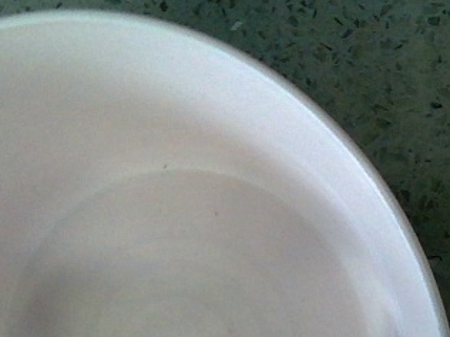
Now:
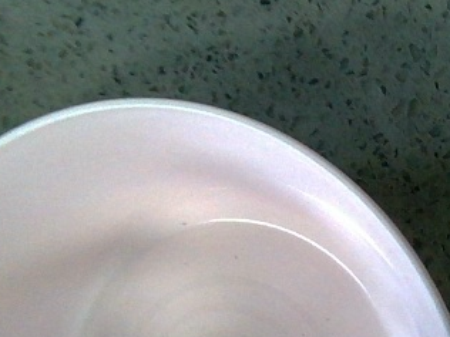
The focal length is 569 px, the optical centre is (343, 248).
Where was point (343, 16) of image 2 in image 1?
out of view
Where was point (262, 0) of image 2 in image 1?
out of view
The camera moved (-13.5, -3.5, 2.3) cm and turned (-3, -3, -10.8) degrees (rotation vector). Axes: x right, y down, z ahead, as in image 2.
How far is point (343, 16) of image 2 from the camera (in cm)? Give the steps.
Match in image 1: out of view, so can't triangulate
Estimated depth ≈ 13.4 cm
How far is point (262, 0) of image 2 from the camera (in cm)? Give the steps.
Match in image 1: out of view, so can't triangulate
Estimated depth ≈ 14.0 cm
